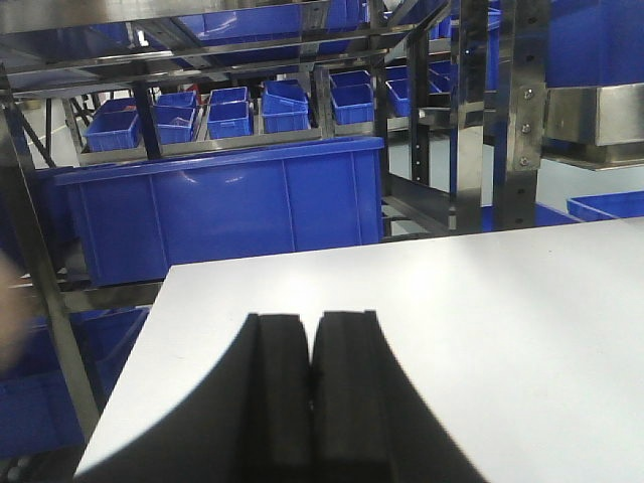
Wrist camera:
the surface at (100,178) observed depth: 702 millimetres
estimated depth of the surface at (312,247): 736 millimetres
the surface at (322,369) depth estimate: 91 millimetres
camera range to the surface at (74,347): 796 millimetres
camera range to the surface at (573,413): 369 millimetres
